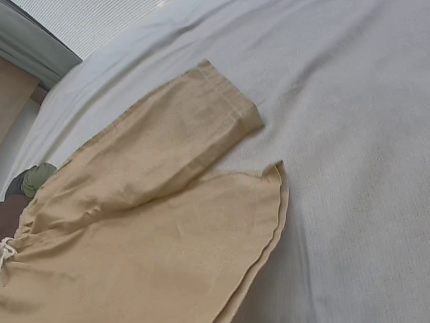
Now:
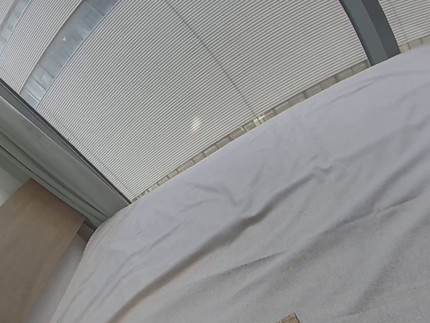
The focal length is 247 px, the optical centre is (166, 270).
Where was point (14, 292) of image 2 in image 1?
out of view
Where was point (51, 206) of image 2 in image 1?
[5, 70]
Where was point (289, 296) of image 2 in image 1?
[205, 54]
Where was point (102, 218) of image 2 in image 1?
[56, 78]
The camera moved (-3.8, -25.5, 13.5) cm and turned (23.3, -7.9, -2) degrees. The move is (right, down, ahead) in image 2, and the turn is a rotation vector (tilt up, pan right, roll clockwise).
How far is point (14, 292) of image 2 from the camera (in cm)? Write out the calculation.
Same point in image 1: out of view, so can't triangulate
Depth ≈ 97.6 cm
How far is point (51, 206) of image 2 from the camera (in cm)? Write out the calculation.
Same point in image 1: (5, 70)
Lens distortion: too large to triangulate
Depth ≈ 125.0 cm
